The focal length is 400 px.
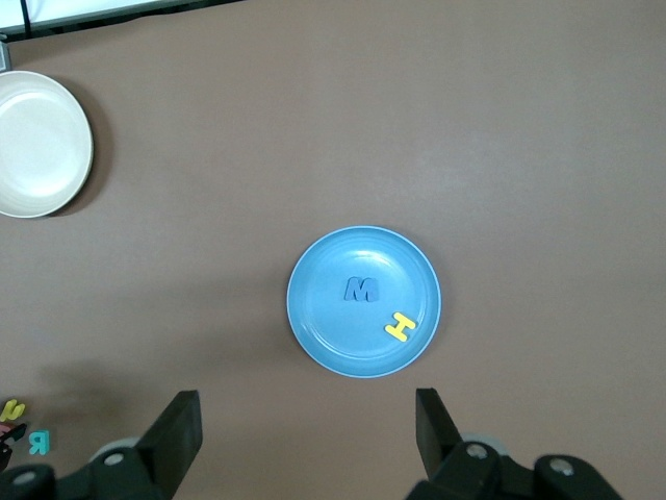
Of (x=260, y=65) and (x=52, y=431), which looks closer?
(x=260, y=65)

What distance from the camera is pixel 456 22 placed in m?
0.509

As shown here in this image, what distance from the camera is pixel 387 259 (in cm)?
52.7

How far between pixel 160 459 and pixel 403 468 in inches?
20.26

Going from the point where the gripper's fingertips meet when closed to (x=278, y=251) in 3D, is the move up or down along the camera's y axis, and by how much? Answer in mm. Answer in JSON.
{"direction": "up", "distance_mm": 60}

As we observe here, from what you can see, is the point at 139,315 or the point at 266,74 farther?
the point at 139,315

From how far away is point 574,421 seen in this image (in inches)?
20.69

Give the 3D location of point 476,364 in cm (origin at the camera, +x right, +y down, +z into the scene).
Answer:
(18.7, 14.9, 53.2)

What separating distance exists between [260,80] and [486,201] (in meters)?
0.338

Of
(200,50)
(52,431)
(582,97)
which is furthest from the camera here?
(52,431)

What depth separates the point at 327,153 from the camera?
21.04 inches

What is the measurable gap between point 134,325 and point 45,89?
1.149 ft

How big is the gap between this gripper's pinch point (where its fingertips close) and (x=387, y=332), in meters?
0.379

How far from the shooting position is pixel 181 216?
557 mm

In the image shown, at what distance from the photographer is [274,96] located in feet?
1.757

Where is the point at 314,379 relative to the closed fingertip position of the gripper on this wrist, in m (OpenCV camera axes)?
(-0.017, 0.116, 0.389)

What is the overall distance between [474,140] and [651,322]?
0.325 m

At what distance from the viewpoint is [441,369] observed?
53.6cm

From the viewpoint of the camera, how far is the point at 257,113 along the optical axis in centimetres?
53.9

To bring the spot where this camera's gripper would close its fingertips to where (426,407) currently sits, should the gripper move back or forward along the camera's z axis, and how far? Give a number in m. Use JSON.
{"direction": "back", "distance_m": 0.030}

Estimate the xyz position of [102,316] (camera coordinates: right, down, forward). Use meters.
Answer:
(-0.336, 0.093, 0.576)

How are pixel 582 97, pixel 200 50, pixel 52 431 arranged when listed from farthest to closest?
pixel 52 431
pixel 200 50
pixel 582 97

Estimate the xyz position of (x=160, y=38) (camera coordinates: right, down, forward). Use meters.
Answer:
(-0.238, -0.291, 0.544)

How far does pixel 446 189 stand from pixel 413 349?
213mm

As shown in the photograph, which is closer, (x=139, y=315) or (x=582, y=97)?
(x=582, y=97)

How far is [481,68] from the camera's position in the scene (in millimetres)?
510

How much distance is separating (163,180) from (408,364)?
1.353 feet
